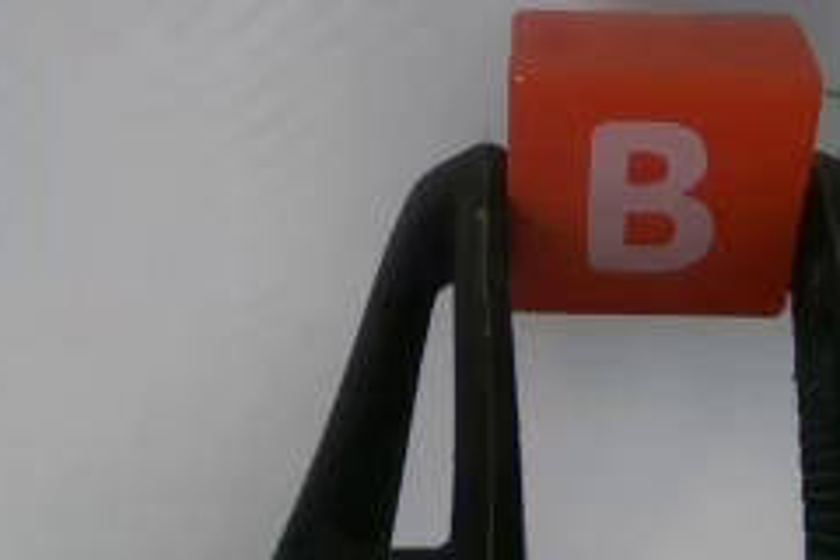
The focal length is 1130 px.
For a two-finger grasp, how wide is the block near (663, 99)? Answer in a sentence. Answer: The block near (663, 99) measures 3.1 cm across.
